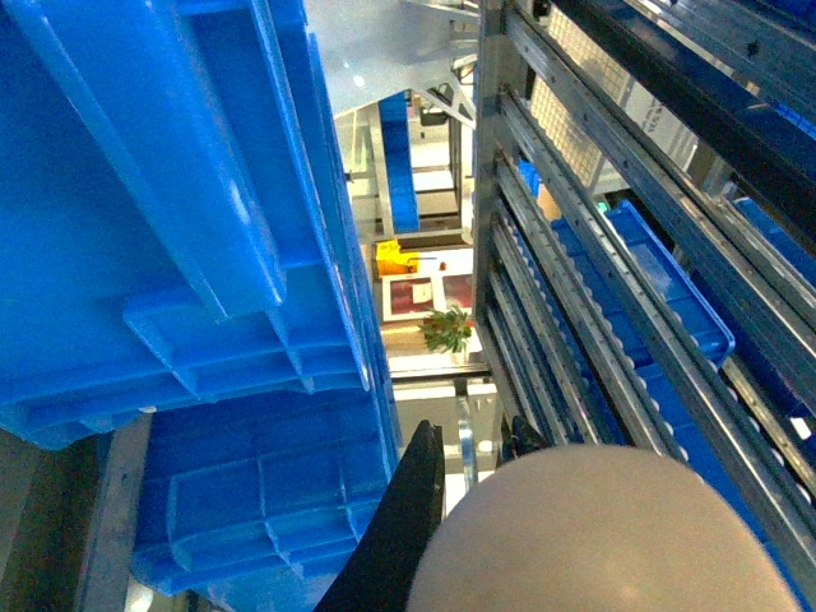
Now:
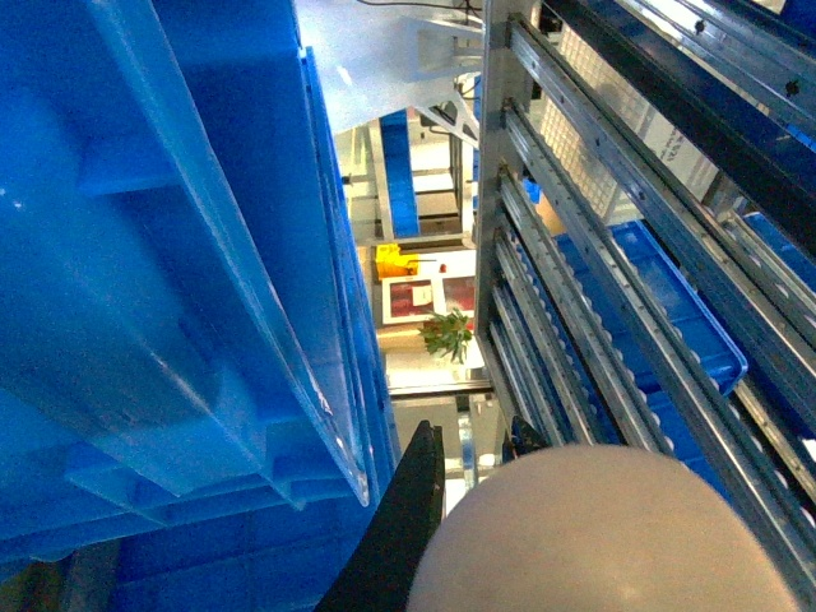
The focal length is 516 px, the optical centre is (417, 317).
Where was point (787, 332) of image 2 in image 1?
[750, 272]
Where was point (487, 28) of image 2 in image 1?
[483, 14]
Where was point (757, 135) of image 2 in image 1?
[727, 98]
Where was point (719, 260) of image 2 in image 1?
[692, 213]
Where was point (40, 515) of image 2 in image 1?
[102, 349]
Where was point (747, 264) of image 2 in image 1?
[718, 216]
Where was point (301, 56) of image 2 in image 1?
[308, 30]
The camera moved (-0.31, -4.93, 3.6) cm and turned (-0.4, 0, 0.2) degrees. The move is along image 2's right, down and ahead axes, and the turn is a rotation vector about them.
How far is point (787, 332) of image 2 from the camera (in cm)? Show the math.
Match in image 1: (750, 272)
Lens distortion: small
Without the rotation = (750, 272) rotated by (0.4, 0, -0.2) degrees = (750, 267)
Shift in y = 267 − 332 = -65 px
Pixels from centre = 267 − 317 = -50 px
Depth = (focal length × move down − pixels from centre × move ahead) / shift = (516 × (-4.93) − (-50) × 3.6) / (-65) = (-2543.88 − (-180)) / (-65) = -2363.88 / (-65) = 36.4 cm
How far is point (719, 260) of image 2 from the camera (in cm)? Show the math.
Match in image 1: (692, 213)
Lens distortion: small
Without the rotation = (692, 213) rotated by (0.4, 0, -0.2) degrees = (692, 208)
Shift in y = 208 − 260 = -52 px
Pixels from centre = 208 − 317 = -109 px
Depth = (focal length × move down − pixels from centre × move ahead) / shift = (516 × (-4.93) − (-109) × 3.6) / (-52) = (-2543.88 − (-392.4)) / (-52) = -2151.48 / (-52) = 41.4 cm
